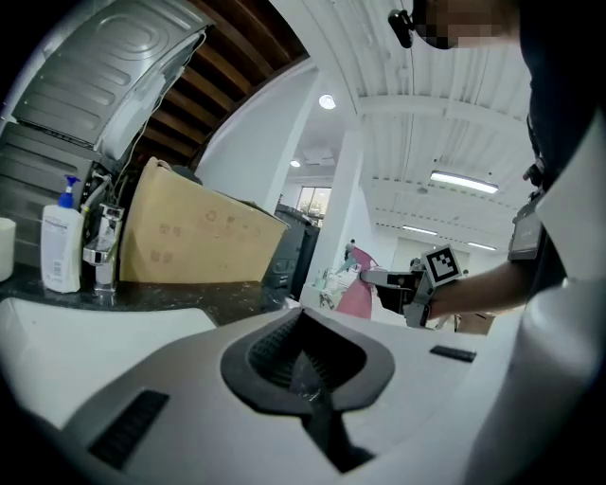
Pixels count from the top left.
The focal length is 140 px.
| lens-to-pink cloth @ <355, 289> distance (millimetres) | 290 |
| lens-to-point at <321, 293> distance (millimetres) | 877 |
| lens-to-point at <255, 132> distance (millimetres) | 1049 |
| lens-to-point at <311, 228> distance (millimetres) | 1738 |
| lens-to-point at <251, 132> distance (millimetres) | 1085 |
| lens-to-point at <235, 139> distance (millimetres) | 1229 |
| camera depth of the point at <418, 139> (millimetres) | 1461 |
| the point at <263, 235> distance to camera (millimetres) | 542 |
